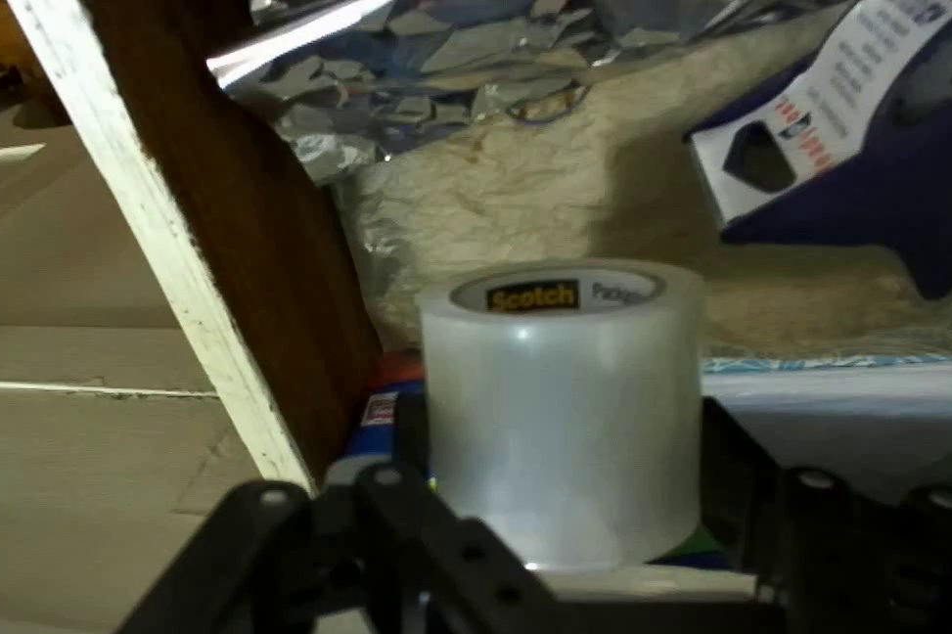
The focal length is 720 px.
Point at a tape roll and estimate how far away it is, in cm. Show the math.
Position in the image: (563, 416)
Edge pixels: (430, 427), (700, 406)
Span in the image = √((700 - 430)² + (427 - 406)²) = 271 px
Real span ≈ 5.4 cm
Distance = focal length · real span / span in the image = 720 · 5.4 / 271 = 14.3 cm
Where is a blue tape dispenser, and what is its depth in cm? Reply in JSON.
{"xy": [845, 211], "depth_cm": 16.7}
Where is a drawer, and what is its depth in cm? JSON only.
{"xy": [161, 224], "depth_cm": 20.2}
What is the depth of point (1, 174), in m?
0.689
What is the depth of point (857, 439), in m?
0.283
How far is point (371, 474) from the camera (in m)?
0.123
